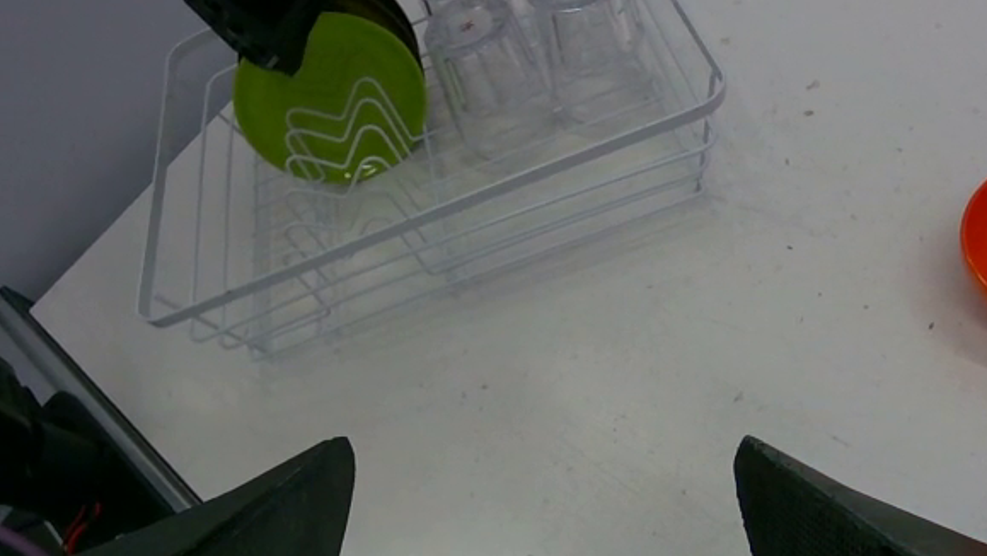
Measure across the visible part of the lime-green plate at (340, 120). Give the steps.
Physical size ≈ 14.9 cm
Edge pixels: (256, 150), (413, 56)
Size in the image = √((413 - 256)² + (150 - 56)²) = 183 px
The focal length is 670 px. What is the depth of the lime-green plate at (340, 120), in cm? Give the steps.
Depth = focal length × physical size / size in the image = 670 × 14.9 / 183 = 54.6 cm
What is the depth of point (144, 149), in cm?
72.6
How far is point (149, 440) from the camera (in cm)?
53.1
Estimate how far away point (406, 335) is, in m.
0.501
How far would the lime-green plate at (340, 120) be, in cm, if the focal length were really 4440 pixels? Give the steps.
Depth = focal length × physical size / size in the image = 4440 × 14.9 / 183 = 361.5 cm
